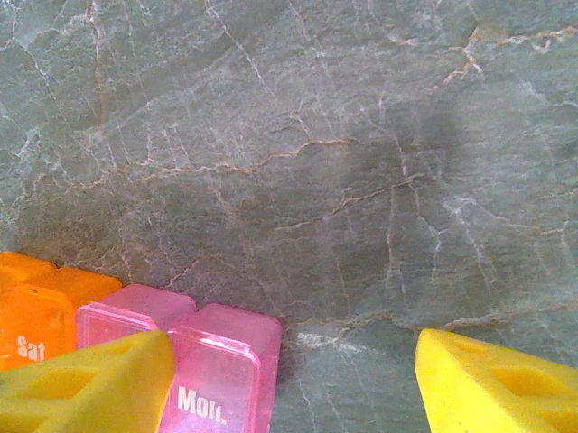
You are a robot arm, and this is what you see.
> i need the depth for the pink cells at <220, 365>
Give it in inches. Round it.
4 inches.
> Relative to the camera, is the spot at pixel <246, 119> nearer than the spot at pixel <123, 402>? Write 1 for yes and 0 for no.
0
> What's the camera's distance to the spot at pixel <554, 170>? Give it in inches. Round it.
3 inches.
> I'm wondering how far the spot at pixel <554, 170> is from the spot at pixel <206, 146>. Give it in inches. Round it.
4 inches.
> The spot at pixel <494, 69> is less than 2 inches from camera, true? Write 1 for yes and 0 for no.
0
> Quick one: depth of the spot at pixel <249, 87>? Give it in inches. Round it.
4 inches.
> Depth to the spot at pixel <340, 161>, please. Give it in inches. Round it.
4 inches.
